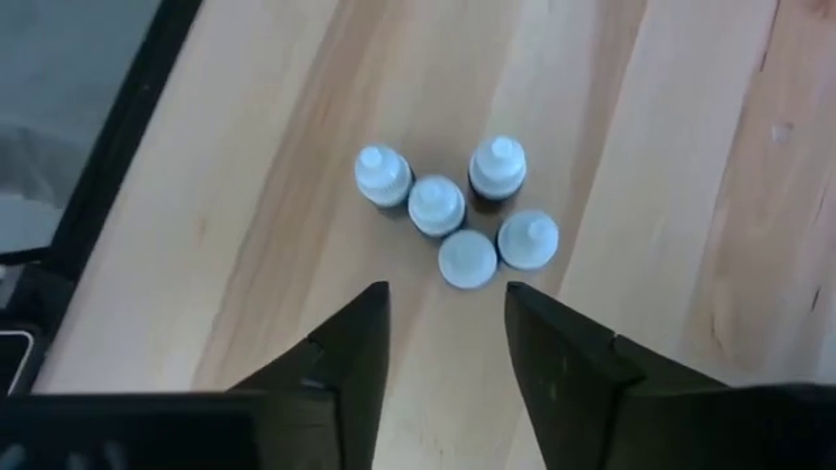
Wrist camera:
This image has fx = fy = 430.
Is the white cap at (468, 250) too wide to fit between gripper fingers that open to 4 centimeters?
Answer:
No
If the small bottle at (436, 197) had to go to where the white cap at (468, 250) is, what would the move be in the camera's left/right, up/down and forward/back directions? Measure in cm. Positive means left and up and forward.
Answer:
[-0.9, -1.5, -0.3]
